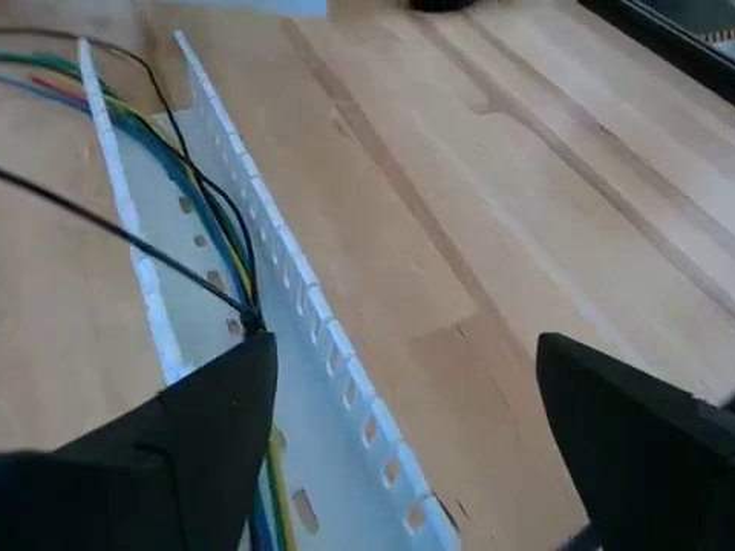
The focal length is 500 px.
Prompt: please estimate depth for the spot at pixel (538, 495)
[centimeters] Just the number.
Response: 17.1

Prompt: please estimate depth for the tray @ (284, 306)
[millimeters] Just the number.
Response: 209

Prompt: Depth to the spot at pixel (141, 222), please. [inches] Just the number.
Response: 9.0

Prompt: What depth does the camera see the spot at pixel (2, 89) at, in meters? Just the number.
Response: 0.279

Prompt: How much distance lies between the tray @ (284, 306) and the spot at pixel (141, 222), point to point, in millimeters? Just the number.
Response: 80

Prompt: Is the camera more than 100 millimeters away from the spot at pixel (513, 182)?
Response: Yes

